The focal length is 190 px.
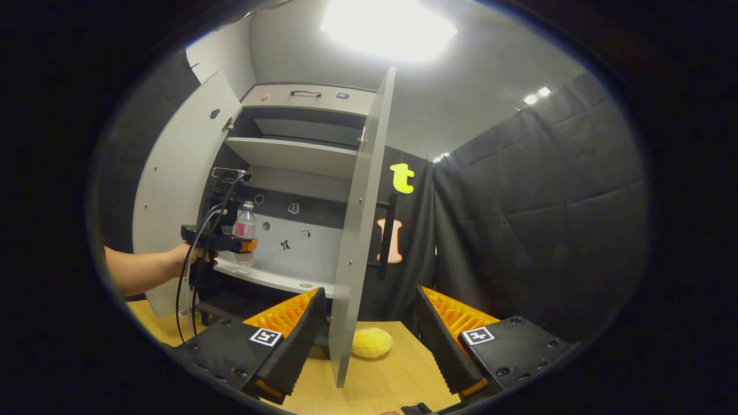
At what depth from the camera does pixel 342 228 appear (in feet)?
2.53

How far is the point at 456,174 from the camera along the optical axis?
112.1 cm

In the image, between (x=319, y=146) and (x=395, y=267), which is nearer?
(x=319, y=146)

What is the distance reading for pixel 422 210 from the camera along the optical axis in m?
1.24

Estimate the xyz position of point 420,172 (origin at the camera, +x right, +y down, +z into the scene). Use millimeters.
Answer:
(401, -344, 1369)

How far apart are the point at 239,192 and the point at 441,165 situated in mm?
1342

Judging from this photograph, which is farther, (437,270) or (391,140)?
(391,140)

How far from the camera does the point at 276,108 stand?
0.53 metres

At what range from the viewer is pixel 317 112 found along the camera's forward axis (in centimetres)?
57.2

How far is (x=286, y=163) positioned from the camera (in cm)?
67.7

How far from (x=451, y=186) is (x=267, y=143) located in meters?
1.11

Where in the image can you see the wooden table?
(398, 380)

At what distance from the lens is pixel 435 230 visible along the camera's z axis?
47.47 inches

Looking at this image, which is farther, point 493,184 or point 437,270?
point 437,270

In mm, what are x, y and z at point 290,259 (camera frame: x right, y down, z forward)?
(-327, 225, 694)

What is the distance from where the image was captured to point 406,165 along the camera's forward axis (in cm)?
134.1

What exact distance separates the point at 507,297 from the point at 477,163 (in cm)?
87.2

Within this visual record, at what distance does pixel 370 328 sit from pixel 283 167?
848 millimetres
